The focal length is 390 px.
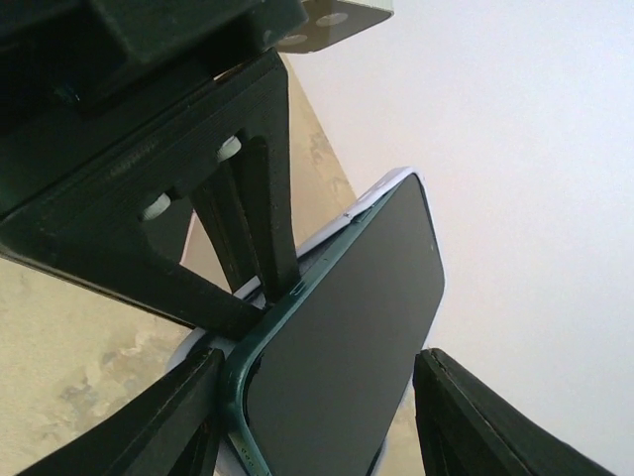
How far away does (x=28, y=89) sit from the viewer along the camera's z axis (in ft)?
0.172

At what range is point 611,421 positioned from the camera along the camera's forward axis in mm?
438

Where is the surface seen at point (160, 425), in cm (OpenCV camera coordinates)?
(-2.6, 3.2, 6.4)

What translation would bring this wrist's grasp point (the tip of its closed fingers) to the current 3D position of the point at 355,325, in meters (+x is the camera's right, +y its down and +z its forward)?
(0.012, -0.004, 0.031)

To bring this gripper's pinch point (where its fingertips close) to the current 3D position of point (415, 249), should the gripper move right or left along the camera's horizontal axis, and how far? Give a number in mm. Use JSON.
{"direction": "right", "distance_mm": 44}

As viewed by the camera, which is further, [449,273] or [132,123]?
[449,273]

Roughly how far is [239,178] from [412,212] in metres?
0.099

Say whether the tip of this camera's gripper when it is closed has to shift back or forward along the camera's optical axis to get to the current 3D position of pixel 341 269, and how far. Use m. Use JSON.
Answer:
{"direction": "forward", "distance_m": 0.027}

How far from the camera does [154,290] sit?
7.6 centimetres

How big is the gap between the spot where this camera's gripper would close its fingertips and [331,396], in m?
0.020

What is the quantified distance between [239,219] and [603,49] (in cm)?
44.2

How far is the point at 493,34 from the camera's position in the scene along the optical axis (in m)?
0.436

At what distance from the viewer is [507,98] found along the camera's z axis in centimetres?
44.0

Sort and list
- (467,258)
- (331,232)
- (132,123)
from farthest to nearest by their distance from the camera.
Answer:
1. (467,258)
2. (331,232)
3. (132,123)

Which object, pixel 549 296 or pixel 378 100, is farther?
pixel 378 100

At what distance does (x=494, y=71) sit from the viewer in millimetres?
443

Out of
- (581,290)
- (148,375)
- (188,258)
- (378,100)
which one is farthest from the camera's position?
(378,100)

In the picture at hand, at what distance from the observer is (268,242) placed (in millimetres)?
105

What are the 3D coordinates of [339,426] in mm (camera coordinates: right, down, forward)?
(6, 56, 113)

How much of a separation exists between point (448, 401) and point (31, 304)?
11.51 inches

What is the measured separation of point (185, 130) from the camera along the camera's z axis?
0.071 m

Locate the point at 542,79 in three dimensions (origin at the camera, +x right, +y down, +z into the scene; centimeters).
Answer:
(24.3, -16.9, 41.5)

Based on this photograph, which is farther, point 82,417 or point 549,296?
point 549,296

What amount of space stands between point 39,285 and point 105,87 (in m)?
0.281

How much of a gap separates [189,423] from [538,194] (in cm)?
46.5

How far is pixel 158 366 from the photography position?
30.4 cm

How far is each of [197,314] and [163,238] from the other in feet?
0.904
